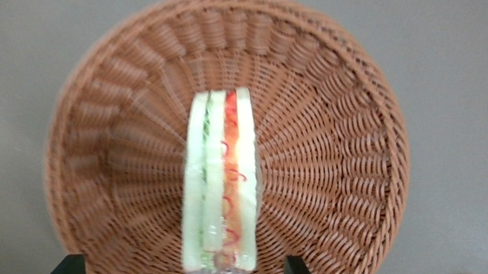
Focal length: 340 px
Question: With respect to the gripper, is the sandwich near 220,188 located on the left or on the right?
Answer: right

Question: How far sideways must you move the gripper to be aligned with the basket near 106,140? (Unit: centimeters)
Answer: 8.4 centimeters left

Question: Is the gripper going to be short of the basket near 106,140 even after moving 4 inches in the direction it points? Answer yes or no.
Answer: yes

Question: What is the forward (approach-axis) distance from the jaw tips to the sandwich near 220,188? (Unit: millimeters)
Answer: 50 millimeters

